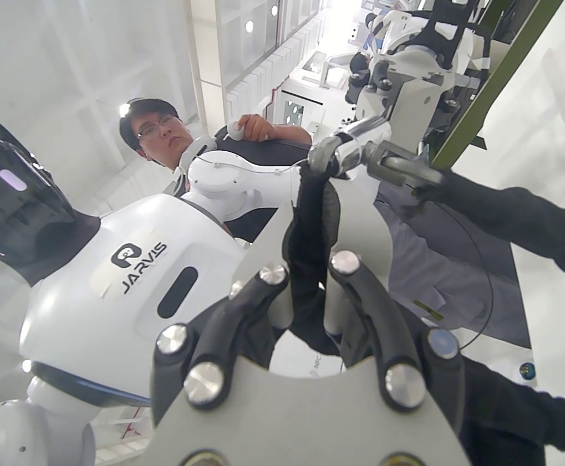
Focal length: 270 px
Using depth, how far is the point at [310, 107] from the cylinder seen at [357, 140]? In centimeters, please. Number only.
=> 680.1
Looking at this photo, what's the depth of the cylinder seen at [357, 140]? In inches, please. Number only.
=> 4.4
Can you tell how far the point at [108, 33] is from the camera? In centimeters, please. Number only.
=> 296.8
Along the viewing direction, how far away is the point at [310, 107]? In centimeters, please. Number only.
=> 617.7
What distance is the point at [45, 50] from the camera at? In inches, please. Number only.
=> 99.1
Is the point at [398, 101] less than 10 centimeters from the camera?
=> nope
